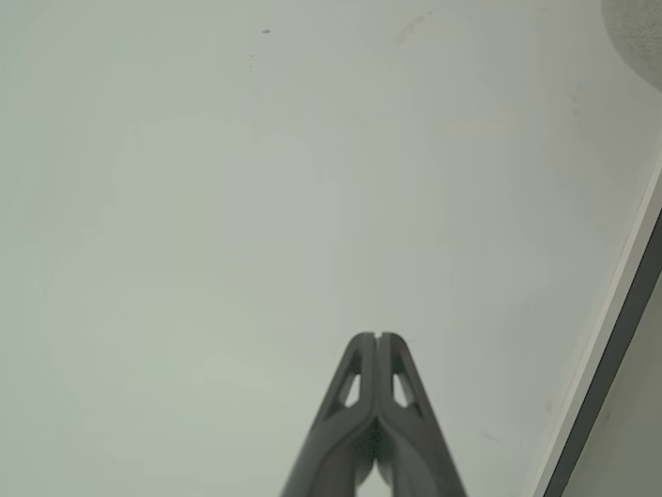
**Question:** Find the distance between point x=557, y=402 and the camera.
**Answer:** 73.5 centimeters

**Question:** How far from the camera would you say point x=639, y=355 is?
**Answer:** 67.4 centimeters

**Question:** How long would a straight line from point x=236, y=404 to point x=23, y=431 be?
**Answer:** 37.9 centimeters

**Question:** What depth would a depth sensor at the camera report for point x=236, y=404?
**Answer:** 76.5 centimeters

